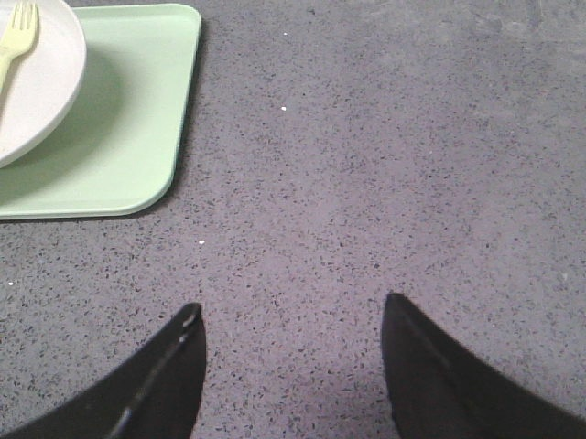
(1) How far is the point at <455, 155> from me, looking through this camera in millimeters? Tell me briefly.
Solution: It's about 341 millimetres away.
(2) How far is the point at <235, 96> from me, looking through this camera in millimeters? Tell me briefly.
Solution: It's about 394 millimetres away.
(3) How far is the point at <418, 295> from me, looking through this camera in millimeters? Tell me briefly.
Solution: It's about 275 millimetres away.
(4) How far is the point at <95, 381> from me, looking through this camera in millimeters? Tell me briefly.
Solution: It's about 254 millimetres away.
